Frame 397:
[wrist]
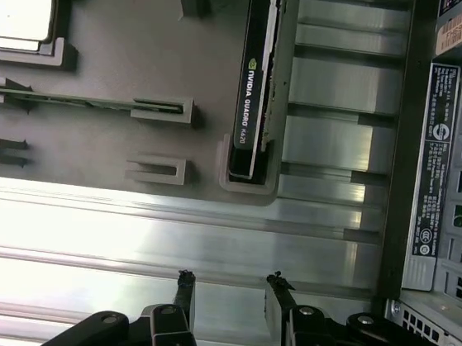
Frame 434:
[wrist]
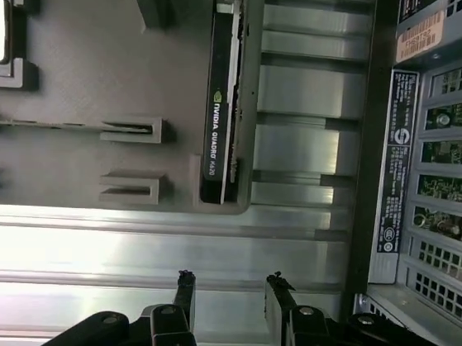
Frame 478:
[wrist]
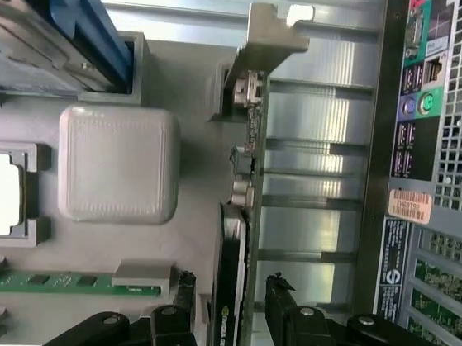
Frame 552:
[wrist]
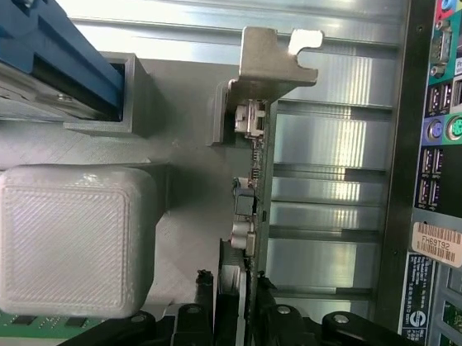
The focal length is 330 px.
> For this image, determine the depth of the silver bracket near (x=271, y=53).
Depth: 7.9 cm.
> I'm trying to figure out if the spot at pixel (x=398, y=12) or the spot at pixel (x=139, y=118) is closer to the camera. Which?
Looks like the spot at pixel (x=139, y=118).
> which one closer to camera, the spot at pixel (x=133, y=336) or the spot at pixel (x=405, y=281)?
That's the spot at pixel (x=133, y=336).
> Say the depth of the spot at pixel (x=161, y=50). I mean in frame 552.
20.0 cm from the camera.
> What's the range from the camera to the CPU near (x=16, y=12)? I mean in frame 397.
19.4 cm or so.
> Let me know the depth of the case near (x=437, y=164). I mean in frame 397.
It's 20.8 cm away.
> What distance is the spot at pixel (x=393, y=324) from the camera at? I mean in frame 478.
About 9.6 cm from the camera.
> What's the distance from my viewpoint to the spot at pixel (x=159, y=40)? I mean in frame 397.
Somewhere near 21.3 cm.
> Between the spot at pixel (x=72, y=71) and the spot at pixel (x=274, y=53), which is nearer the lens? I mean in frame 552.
The spot at pixel (x=274, y=53), it seems.
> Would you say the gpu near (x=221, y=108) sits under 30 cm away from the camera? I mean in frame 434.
yes
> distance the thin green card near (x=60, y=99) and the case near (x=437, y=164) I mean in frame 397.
Somewhere around 23.8 cm.
